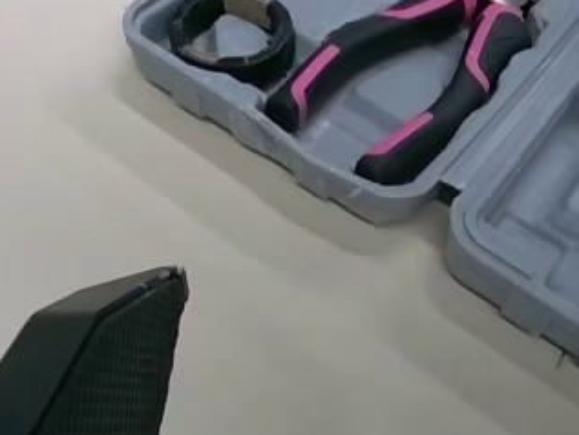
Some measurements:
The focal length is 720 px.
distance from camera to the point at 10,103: 24.6 centimetres.
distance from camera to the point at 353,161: 22.8 centimetres.
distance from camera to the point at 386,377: 18.9 centimetres.
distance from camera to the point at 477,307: 20.3 centimetres.
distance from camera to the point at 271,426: 18.2 centimetres.
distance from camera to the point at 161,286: 9.1 centimetres.
